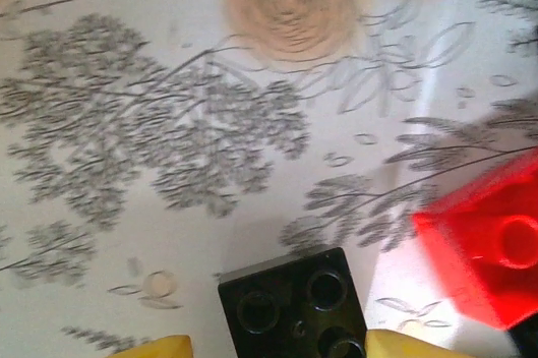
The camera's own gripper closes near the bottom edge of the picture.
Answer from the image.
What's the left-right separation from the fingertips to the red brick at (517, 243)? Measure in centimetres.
5.9 cm to the right
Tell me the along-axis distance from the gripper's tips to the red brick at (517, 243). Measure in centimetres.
1.4 cm
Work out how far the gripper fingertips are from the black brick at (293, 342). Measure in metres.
0.004 m
